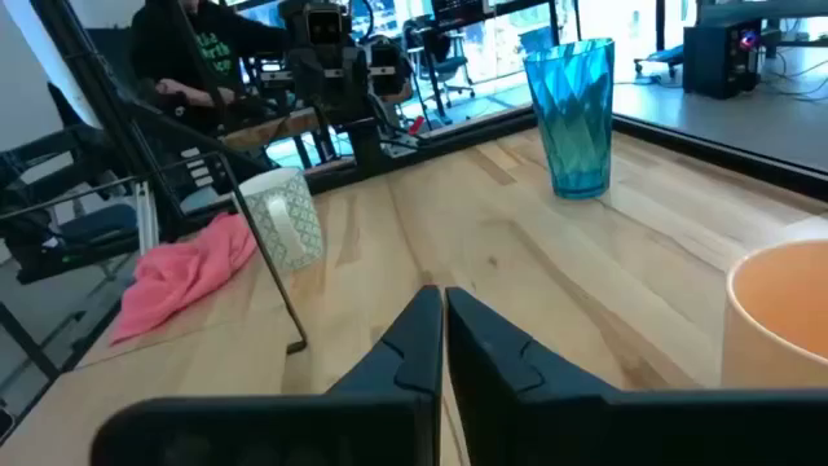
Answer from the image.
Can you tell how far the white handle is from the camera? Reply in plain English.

The picture puts the white handle at a depth of 44.4 cm.

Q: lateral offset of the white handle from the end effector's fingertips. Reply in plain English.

Lining my fingers up with the white handle takes a sideways move of 15.4 cm to the left.

